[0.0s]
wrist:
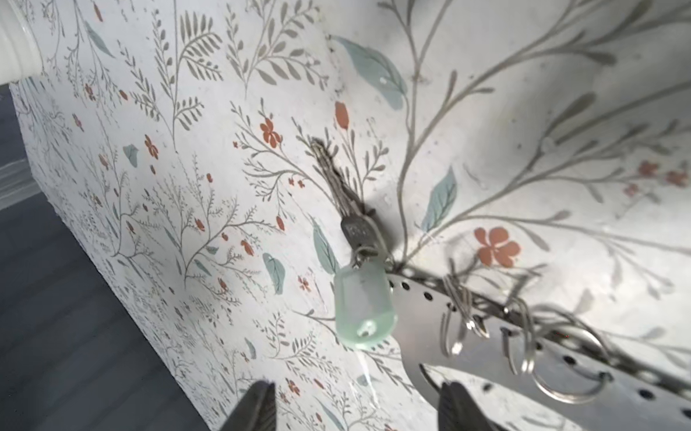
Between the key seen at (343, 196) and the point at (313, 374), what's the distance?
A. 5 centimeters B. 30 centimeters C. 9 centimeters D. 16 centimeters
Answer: D
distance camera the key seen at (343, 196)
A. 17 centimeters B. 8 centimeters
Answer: A
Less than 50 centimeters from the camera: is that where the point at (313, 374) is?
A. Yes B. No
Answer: A
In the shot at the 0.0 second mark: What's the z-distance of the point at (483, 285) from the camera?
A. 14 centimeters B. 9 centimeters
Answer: A
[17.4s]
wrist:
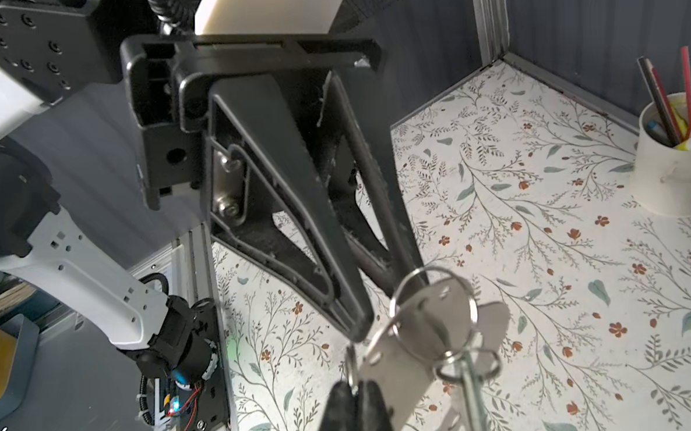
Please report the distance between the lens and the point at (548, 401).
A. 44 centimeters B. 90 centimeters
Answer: A
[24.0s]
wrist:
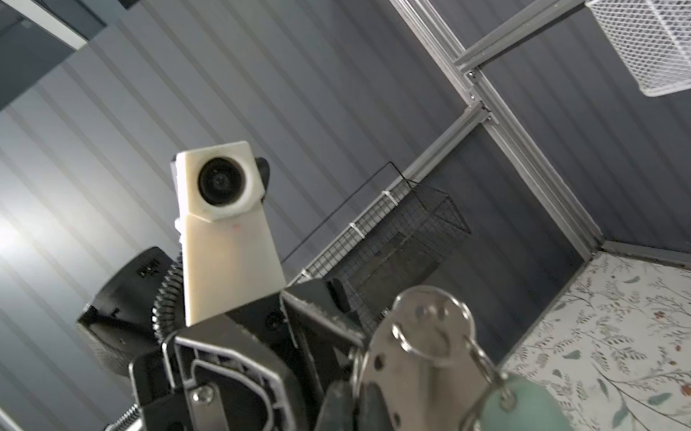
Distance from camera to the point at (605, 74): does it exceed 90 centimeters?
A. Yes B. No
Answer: B
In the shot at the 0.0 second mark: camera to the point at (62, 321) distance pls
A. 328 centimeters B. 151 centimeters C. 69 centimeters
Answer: C
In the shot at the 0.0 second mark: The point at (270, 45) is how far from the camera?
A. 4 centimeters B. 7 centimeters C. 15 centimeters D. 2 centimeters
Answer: C
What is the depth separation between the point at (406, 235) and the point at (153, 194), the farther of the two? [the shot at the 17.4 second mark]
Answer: 3 centimeters
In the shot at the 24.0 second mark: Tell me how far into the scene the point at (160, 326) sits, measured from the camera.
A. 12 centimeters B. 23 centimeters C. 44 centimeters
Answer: B
